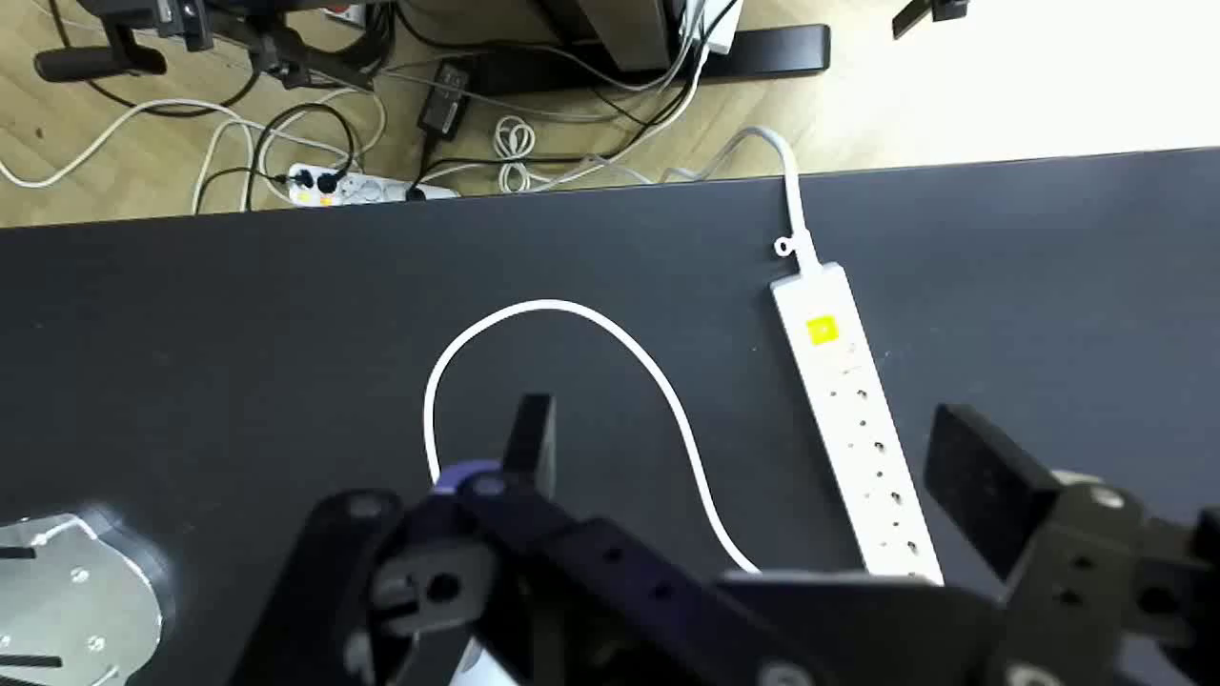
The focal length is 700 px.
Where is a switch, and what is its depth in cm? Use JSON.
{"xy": [823, 331], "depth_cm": 50.3}
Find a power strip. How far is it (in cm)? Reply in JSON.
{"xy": [863, 433], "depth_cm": 51.4}
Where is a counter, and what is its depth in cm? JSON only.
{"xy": [287, 362], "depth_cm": 59.0}
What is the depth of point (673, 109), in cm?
124.4
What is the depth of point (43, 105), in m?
1.40
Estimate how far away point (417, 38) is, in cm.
127.1
